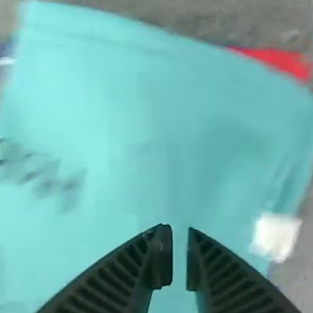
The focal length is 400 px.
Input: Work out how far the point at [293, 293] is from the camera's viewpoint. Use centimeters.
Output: 23.6 cm
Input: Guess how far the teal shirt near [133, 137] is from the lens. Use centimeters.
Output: 16.8 cm
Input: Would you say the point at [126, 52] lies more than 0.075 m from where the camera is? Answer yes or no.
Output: Yes
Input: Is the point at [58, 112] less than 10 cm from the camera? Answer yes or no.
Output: No
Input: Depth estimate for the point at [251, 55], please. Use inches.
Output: 8.7 in
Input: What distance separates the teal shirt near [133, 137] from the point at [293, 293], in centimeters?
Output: 14.6 cm
